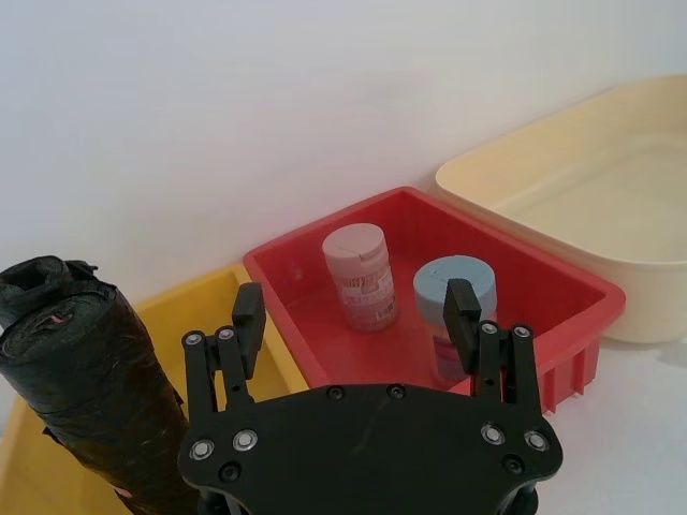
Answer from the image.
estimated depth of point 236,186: 0.365 meters
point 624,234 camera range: 0.424 meters
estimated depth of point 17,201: 0.292 meters
